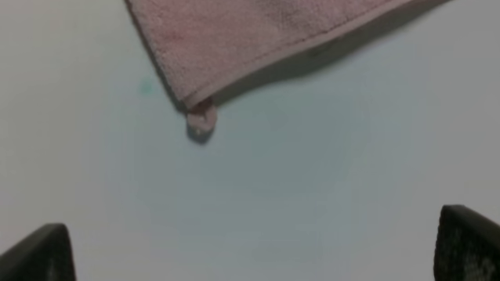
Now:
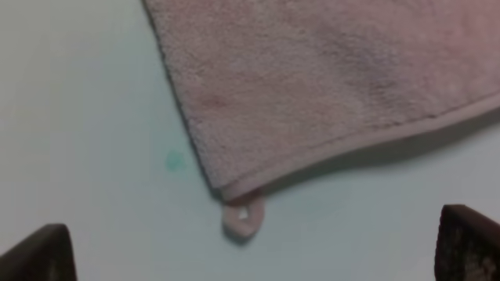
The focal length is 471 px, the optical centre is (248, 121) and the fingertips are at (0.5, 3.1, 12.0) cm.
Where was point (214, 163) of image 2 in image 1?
[178, 81]
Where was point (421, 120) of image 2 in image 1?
[317, 35]
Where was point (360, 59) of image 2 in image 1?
out of view
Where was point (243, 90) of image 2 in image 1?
[193, 26]
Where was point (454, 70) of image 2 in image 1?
out of view
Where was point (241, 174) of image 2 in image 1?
[199, 86]
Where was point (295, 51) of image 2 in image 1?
out of view
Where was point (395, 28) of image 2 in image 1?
out of view
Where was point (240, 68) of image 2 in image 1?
[189, 11]
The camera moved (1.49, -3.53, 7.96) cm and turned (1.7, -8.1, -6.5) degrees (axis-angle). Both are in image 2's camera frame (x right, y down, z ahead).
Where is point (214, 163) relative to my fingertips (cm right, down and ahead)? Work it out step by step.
Same point in image 1: (178, 81)
Lens distortion: small
Without the rotation = (178, 81) rotated by (-1.7, 8.1, 6.5) degrees = (249, 92)
Disparity in y = 92 - 163 = -71 px
Pixels from centre = 92 - 121 = -29 px
Depth = (focal length * move down - pixels from centre * move ahead) / disparity = (471 * (-3.53) - (-29) * 7.96) / (-71) = (-1662.63 - (-230.84)) / (-71) = -1431.79 / (-71) = 20.2 cm
Right of the camera = (x - centre x) * depth / focal length = (214 - 248) * 20.2 / 471 = -1.5 cm
Down from the camera = (y - centre y) * depth / focal length = (163 - 121) * 20.2 / 471 = 1.8 cm
From the fingertips = (right, down, depth) - fingertips = (-1.5, 1.8, 20.2) - (0.5, 3.1, 12.0) = (-2.0, -1.3, 8.2) cm
Between the fingers? no
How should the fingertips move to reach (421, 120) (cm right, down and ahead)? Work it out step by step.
Same point in image 1: (317, 35)
Lens distortion: small
Without the rotation = (317, 35) rotated by (-1.7, 8.1, 6.5) degrees = (395, 59)
Disparity in y = 59 - 120 = -61 px
Pixels from centre = 59 - 121 = -62 px
Depth = (focal length * move down - pixels from centre * move ahead) / disparity = (471 * (-3.53) - (-62) * 7.96) / (-61) = (-1662.63 - (-493.52)) / (-61) = -1169.11 / (-61) = 19.2 cm
Right of the camera = (x - centre x) * depth / focal length = (421 - 248) * 19.2 / 471 = 7.1 cm
Down from the camera = (y - centre y) * depth / focal length = (120 - 121) * 19.2 / 471 = 0.0 cm
From the fingertips = (right, down, depth) - fingertips = (7.1, 0.0, 19.2) - (0.5, 3.1, 12.0) = (6.6, -3.1, 7.2) cm
Between the fingers? no
